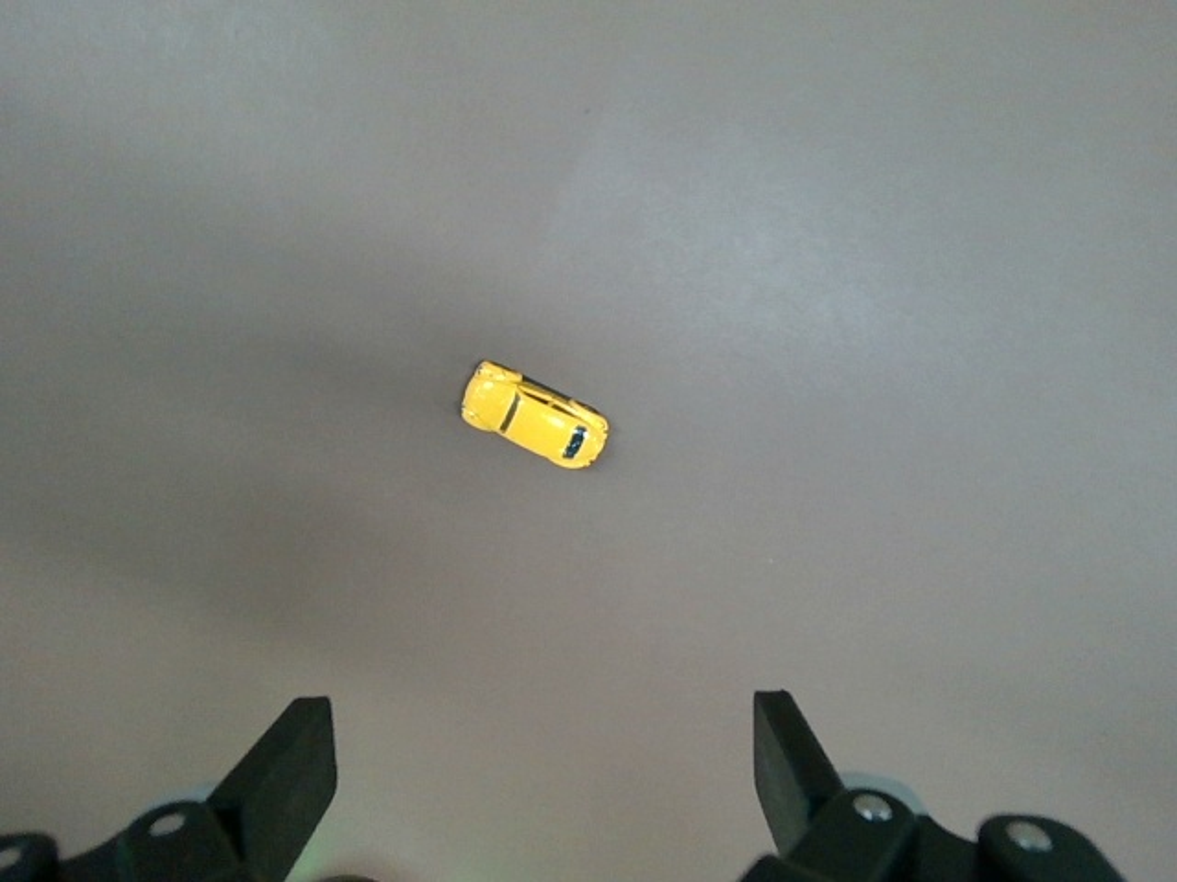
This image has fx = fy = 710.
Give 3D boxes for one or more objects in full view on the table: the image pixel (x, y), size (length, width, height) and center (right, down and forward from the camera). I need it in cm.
- yellow toy car: [499, 399]; [10.2, 4.5, 3.9]; [-3.7, -1.8, 50.8] cm

